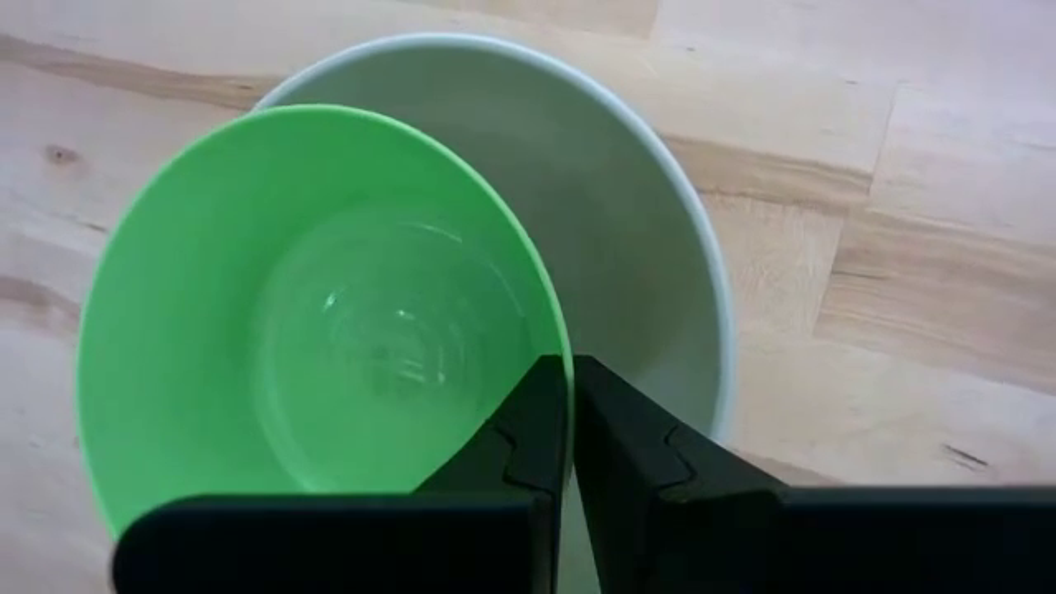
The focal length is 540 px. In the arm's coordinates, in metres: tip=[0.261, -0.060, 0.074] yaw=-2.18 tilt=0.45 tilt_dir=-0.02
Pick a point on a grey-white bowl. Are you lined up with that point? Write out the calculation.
Grey-white bowl: pixel (662, 248)
Where the gripper would land: (618, 349)
Error right in the picture ≈ 0.016 m
Error up in the picture ≈ 0.037 m
Picture right, in the arm's axes = (cos(yaw), sin(yaw)) = (cos(-2.18), sin(-2.18)) = (-0.572, -0.820)
Picture up, in the arm's axes = (-sin(yaw), cos(yaw)) = (0.820, -0.572)
Move = error right * picture right + error up * picture up = 0.016 * (-0.572, -0.820) + 0.037 * (0.820, -0.572) = (0.021, -0.034) m
New position = tip + move = (0.261, -0.060) + (0.021, -0.034) = (0.282, -0.094) m
Distance to move = sqrt(0.021^2 + (-0.034)^2) = 0.040 m
Lined up (within 0.02 m)? 0.040 >= 0.02, so no
